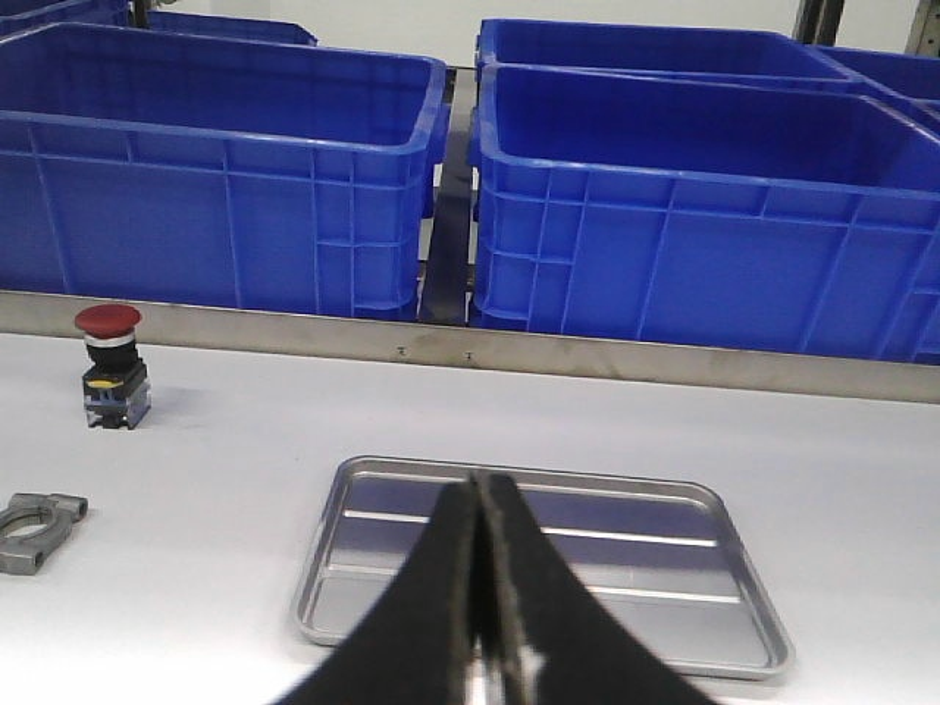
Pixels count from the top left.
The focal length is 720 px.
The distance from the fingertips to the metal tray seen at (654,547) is 32.6 cm.
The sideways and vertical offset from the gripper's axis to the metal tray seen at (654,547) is 10.2 cm right and 18.6 cm down.
